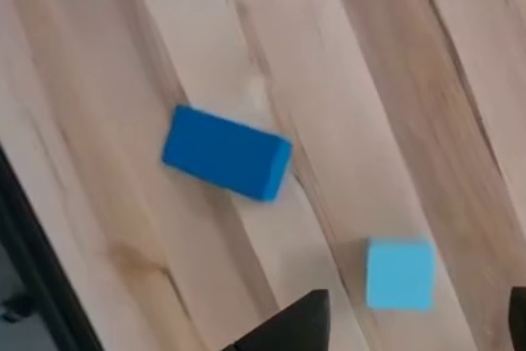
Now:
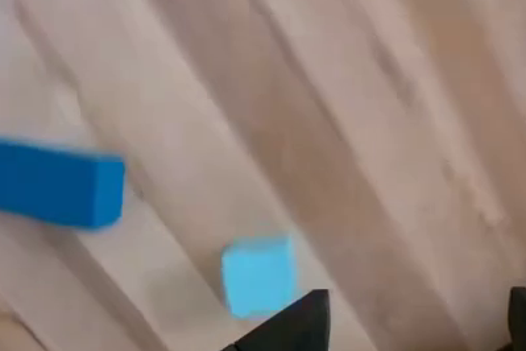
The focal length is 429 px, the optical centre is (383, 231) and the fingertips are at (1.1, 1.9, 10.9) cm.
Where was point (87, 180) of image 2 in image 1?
[261, 155]
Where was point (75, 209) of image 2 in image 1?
[244, 179]
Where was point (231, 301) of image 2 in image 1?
[368, 292]
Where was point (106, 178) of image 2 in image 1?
[276, 157]
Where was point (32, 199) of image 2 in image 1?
[212, 165]
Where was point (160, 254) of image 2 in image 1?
[303, 236]
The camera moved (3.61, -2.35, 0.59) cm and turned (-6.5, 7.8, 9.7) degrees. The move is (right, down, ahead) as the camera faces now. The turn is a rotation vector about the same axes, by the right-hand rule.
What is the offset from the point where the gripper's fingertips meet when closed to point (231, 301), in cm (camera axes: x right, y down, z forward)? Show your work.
Match in image 1: (368, 292)
Lens distortion: small
Corrected for the turn = (368, 292) rotated by (6.5, -7.8, -9.7) degrees = (316, 250)
Shift in x = 316 − 231 = 85 px
Pixels from centre = 316 − 383 = -67 px
Depth = (focal length × move right − pixels from centre × move ahead) ÷ shift = (429 × 3.61 − (-67) × 0.59) ÷ 85 = (1548.69 − (-39.53)) ÷ 85 = 1588.22 ÷ 85 = 18.7 cm
Right of the camera = (x − centre x) × depth ÷ focal length = (231 − 383) × 18.7 ÷ 429 = -6.6 cm
Down from the camera = (y − centre y) × depth ÷ focal length = (301 − 231) × 18.7 ÷ 429 = 3.1 cm
From the fingertips = (right, down, depth) − fingertips = (-6.6, 3.1, 18.7) − (1.1, 1.9, 10.9) = (-7.7, 1.2, 7.8) cm
Between the fingers? no
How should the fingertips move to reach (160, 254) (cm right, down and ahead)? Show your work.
Match in image 1: (303, 236)
Lens distortion: small
Corrected for the turn = (303, 236) rotated by (6.5, -7.8, -9.7) degrees = (238, 206)
Shift in x = 238 − 160 = 78 px
Pixels from centre = 238 − 383 = -145 px
Depth = (focal length × move right − pixels from centre × move ahead) ÷ shift = (429 × 3.61 − (-145) × 0.59) ÷ 78 = (1548.69 − (-85.55)) ÷ 78 = 1634.24 ÷ 78 = 21.0 cm
Right of the camera ≈ -11.1 cm
Down from the camera ≈ 1.1 cm
From the fingertips = (right, down, depth) − fingertips = (-11.1, 1.1, 21.0) − (1.1, 1.9, 10.9) = (-12.2, -0.8, 10.1) cm
Between the fingers? no
